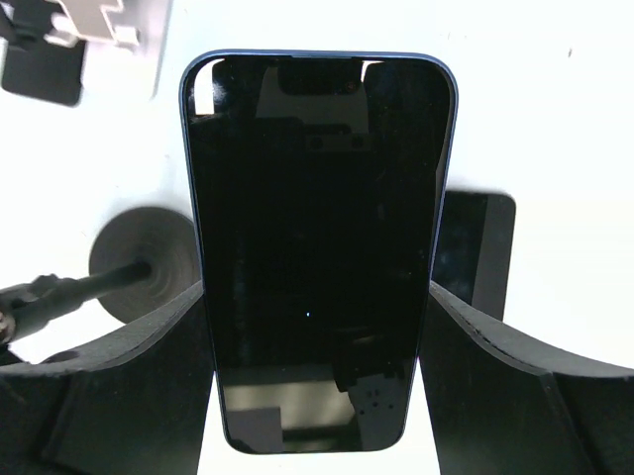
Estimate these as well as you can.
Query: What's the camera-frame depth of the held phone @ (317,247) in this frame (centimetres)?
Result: Roughly 11.3 cm.
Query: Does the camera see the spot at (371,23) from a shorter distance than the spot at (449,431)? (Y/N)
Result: N.
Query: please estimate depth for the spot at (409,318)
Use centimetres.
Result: Roughly 12.4 cm.
